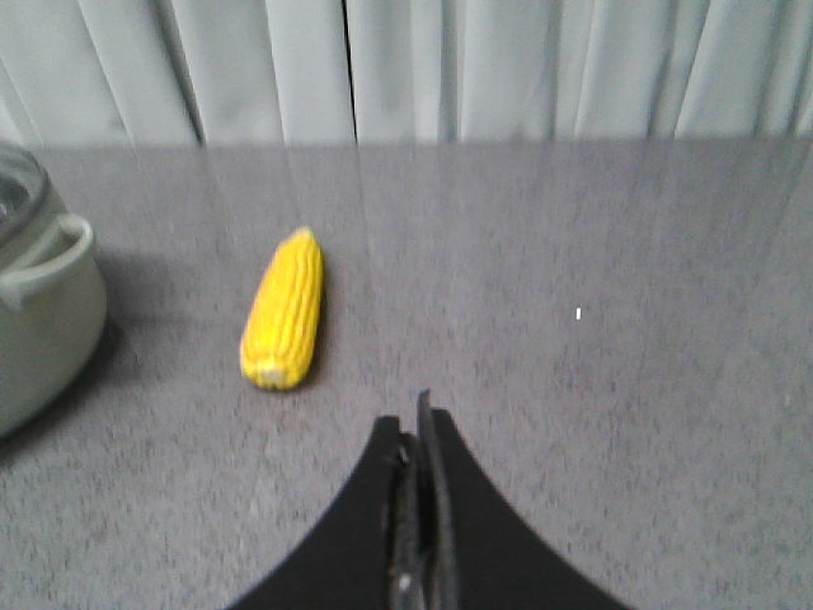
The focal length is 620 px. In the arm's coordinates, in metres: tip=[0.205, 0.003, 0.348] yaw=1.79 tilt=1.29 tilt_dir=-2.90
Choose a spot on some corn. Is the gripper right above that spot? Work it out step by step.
Corn: pixel (283, 318)
Where the gripper would land: below the image
Gap right in the image ≈ -0.104 m
Gap up in the image ≈ 0.272 m
Image right, in the arm's axes = (cos(yaw), sin(yaw)) = (cos(1.79), sin(1.79)) = (-0.217, 0.976)
Image up, in the arm's axes = (-sin(yaw), cos(yaw)) = (-0.976, -0.217)
Move = gap right * image right + gap up * image up = -0.104 * (-0.217, 0.976) + 0.272 * (-0.976, -0.217) = (-0.243, -0.161) m
Goal = tip + move = (0.205, 0.003) + (-0.243, -0.161) = (-0.038, -0.158) m
Length of the move = sqrt((-0.243)^2 + (-0.161)^2) = 0.291 m
Lined up (within 0.02 m)? 0.291 >= 0.02, so no
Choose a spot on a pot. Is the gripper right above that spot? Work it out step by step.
Pot: pixel (52, 286)
Where the gripper would land: below the image
Gap right in the image ≈ -0.239 m
Gap up in the image ≈ 0.251 m
Image right, in the arm's axes = (cos(yaw), sin(yaw)) = (cos(1.79), sin(1.79)) = (-0.217, 0.976)
Image up, in the arm's axes = (-sin(yaw), cos(yaw)) = (-0.976, -0.217)
Move = gap right * image right + gap up * image up = -0.239 * (-0.217, 0.976) + 0.251 * (-0.976, -0.217) = (-0.193, -0.288) m
Goal = tip + move = (0.205, 0.003) + (-0.193, -0.288) = (0.012, -0.285) m
Length of the move = sqrt((-0.193)^2 + (-0.288)^2) = 0.347 m
Lined up (within 0.02 m)? 0.347 >= 0.02, so no
